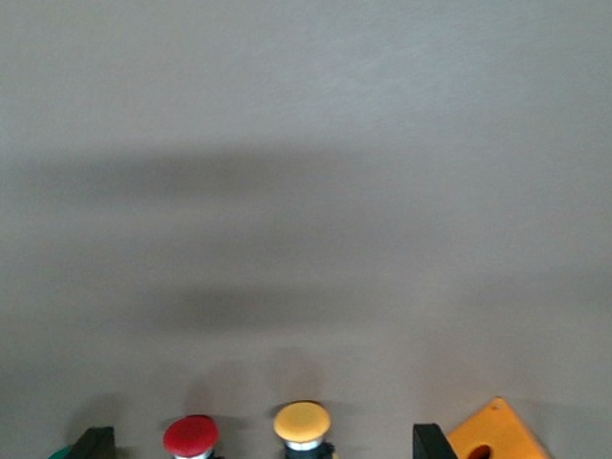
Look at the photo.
Q1. If the yellow button seen at column 301, row 421 were exchanged with the red button seen at column 191, row 437, would the yellow button seen at column 301, row 421 have to travel rightward in the camera's view?
a: yes b: no
A1. b: no

Q2. Would moving the yellow button seen at column 301, row 421 leftward in the camera view bring it horizontally closer to the red button seen at column 191, row 437?
a: no b: yes
A2. b: yes

